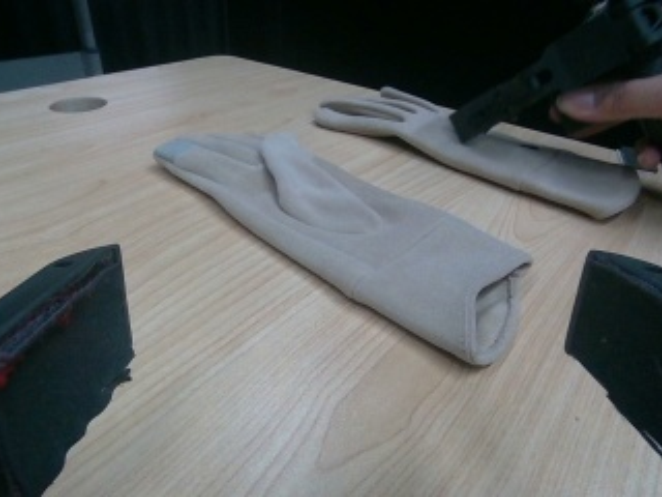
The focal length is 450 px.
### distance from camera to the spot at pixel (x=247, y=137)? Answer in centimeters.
31.5 cm, roughly.

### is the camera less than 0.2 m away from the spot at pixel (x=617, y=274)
yep

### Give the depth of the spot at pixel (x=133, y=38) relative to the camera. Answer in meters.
Maybe 0.864 m.

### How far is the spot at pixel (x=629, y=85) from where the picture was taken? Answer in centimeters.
I'd estimate 26.7 cm.

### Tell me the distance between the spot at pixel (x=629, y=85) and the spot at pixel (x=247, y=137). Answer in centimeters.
Somewhere around 23.7 cm.

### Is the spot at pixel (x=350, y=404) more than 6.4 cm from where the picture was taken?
yep

